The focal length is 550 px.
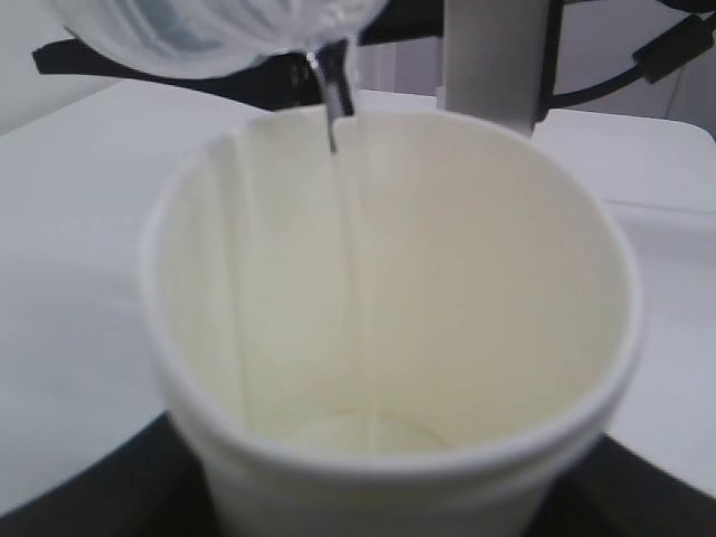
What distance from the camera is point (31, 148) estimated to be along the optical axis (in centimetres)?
43.9

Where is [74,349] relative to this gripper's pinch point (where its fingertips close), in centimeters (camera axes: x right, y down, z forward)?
(-13.0, 1.3, 12.9)

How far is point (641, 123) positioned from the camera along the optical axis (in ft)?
1.671

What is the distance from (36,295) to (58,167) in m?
0.166

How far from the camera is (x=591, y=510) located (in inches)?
2.56

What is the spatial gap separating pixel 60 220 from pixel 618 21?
2.683 ft

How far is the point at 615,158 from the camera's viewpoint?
0.440 meters

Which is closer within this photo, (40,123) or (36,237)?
(36,237)

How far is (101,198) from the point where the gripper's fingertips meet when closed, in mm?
312

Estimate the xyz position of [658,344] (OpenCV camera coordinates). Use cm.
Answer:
(13.9, 4.3, 25.6)

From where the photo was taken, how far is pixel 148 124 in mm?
489

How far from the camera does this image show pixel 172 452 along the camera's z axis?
3.17 inches

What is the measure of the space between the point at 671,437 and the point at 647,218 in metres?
0.183

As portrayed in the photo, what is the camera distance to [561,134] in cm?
48.1

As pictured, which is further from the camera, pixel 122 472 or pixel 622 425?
pixel 622 425

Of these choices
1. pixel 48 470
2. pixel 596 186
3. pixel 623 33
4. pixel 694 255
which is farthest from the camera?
pixel 623 33

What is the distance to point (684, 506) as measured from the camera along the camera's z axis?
0.215 feet

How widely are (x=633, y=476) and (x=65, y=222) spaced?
35.1 cm

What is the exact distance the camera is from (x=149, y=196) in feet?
1.227

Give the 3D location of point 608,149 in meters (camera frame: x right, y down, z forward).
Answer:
(0.205, -0.083, 0.455)

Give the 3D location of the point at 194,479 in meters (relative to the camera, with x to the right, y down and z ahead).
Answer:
(-0.023, 0.032, 0.076)

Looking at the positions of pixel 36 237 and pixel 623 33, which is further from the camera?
pixel 623 33

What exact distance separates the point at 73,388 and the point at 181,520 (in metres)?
0.187

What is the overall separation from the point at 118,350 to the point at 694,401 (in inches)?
9.72

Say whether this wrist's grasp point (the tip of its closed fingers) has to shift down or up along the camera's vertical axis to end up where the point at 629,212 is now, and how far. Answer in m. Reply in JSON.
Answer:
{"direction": "up", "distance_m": 0.057}

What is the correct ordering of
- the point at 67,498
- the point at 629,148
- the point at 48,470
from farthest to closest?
the point at 629,148, the point at 48,470, the point at 67,498

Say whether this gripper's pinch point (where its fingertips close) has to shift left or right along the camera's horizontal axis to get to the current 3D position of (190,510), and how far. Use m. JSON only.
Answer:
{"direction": "left", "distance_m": 0.025}
